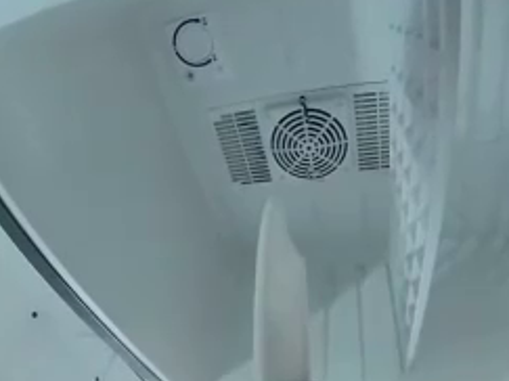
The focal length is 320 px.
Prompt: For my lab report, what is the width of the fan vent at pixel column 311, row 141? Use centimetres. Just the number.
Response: 7.7

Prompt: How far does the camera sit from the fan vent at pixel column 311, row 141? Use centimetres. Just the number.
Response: 31.8

